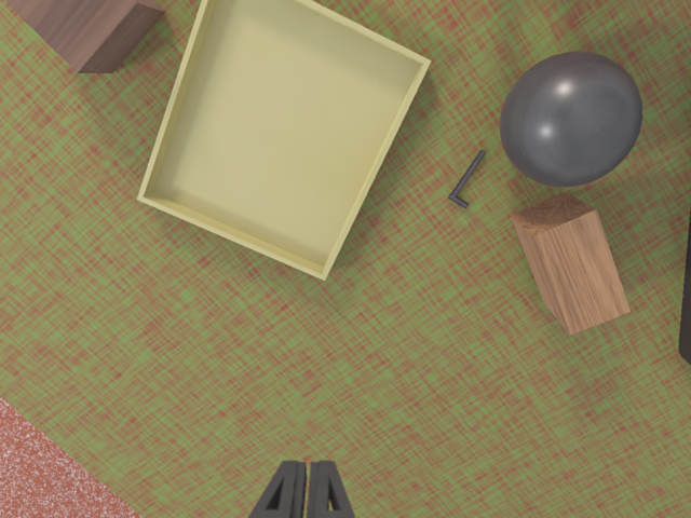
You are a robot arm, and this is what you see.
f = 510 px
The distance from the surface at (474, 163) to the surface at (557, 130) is 69 mm.
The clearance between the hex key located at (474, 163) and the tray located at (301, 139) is 47 mm.
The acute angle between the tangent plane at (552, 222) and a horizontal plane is 89°.
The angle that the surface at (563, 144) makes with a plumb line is 66°.
